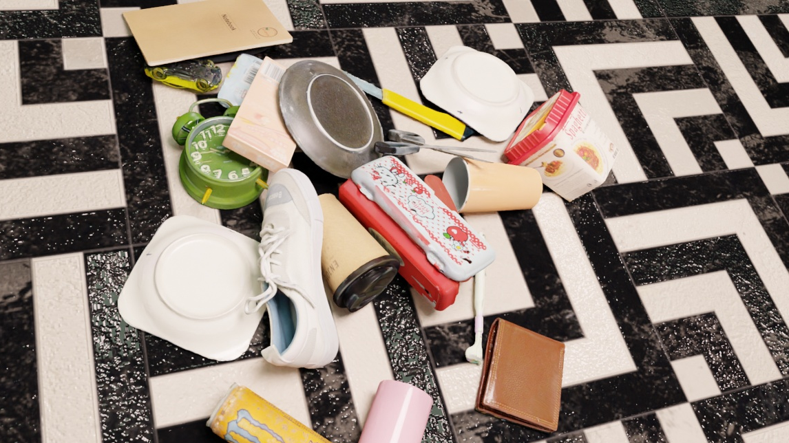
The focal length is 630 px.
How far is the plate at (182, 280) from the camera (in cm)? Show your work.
Edges: (138, 259), (263, 313)
Actual size ≈ 16.2 cm
Size in the image = √((263 − 138)² + (313 − 259)²) = 136 px
Depth = focal length × actual size / size in the image = 630 × 16.2 / 136 = 75.0 cm
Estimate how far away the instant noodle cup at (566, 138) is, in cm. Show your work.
Edges: (519, 124), (607, 178)
Actual size ≈ 15.0 cm
Size in the image = √((607 − 519)² + (178 − 124)²) = 103 px
Depth = focal length × actual size / size in the image = 630 × 15.0 / 103 = 91.7 cm
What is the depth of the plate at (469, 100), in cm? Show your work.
Edges: (435, 61), (524, 118)
Actual size ≈ 16.3 cm
Size in the image = √((524 − 435)² + (118 − 61)²) = 106 px
Depth = focal length × actual size / size in the image = 630 × 16.3 / 106 = 96.9 cm
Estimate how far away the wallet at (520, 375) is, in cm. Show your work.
Edges: (531, 330), (514, 423)
Actual size ≈ 11.7 cm
Size in the image = √((531 − 514)² + (423 − 330)²) = 95 px
Depth = focal length × actual size / size in the image = 630 × 11.7 / 95 = 77.6 cm
